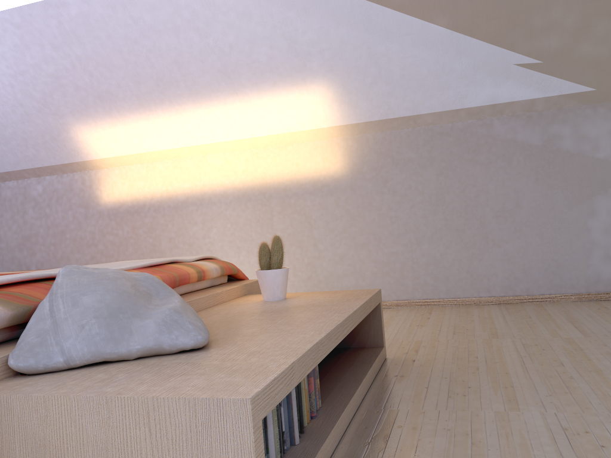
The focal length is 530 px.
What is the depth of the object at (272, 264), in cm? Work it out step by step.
Edges: (265, 242), (278, 300)
Physical span ≈ 25.6 cm
Span in pixels = √((278 - 265)² + (300 - 242)²) = 59 px
Distance from the camera = focal length × physical span / span in pixels = 530 × 25.6 / 59 = 230.0 cm
